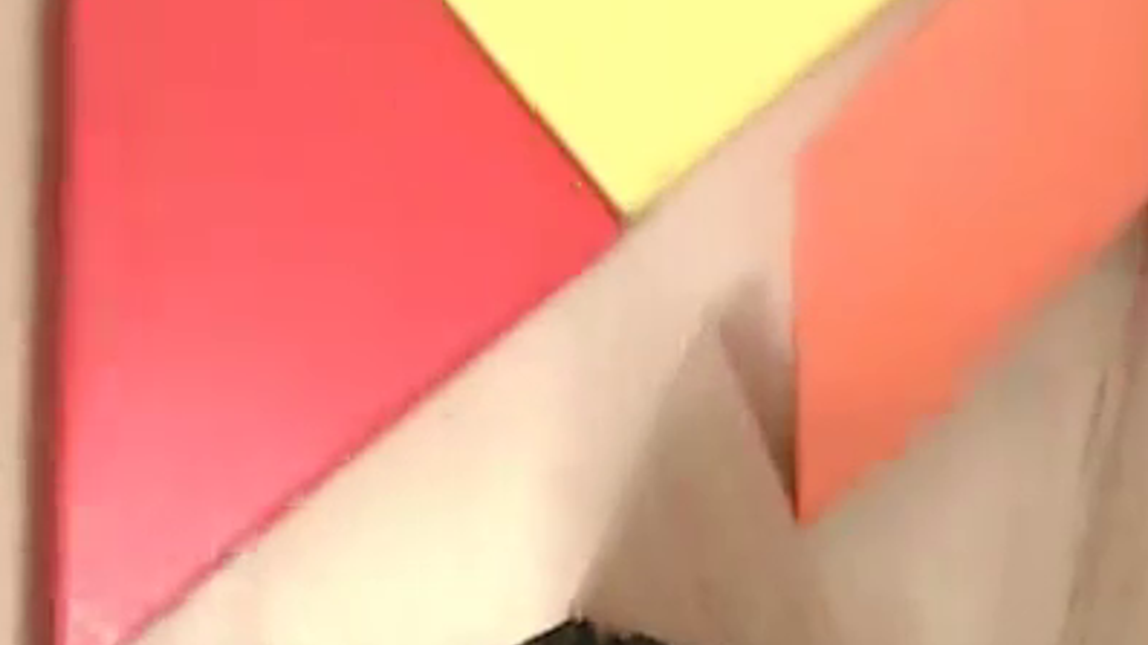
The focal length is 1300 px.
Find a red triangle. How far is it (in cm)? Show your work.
Pixel: (310, 198)
Edge pixels: (61, 222), (614, 232)
Apparent size = sqrt((614 - 61)^2 + (232 - 222)^2) = 553 px
Actual size: about 4.9 cm
Depth = focal length * actual size / apparent size = 1300 * 4.9 / 553 = 11.5 cm
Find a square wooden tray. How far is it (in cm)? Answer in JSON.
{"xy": [993, 626], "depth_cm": 13.2}
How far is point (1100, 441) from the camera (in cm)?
12.8
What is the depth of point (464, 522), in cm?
12.9
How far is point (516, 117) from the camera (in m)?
0.116
